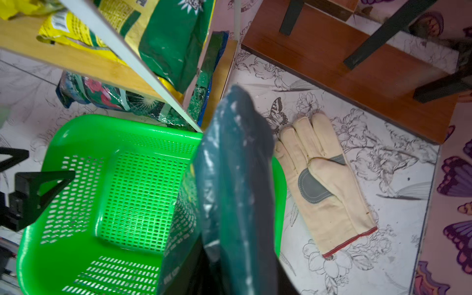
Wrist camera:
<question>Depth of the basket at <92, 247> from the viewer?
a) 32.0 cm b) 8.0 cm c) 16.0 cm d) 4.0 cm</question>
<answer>a) 32.0 cm</answer>
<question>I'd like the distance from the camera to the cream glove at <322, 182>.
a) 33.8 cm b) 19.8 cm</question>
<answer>a) 33.8 cm</answer>
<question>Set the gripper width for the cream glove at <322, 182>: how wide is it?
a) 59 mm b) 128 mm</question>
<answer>b) 128 mm</answer>
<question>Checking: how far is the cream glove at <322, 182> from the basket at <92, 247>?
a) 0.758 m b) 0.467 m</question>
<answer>b) 0.467 m</answer>
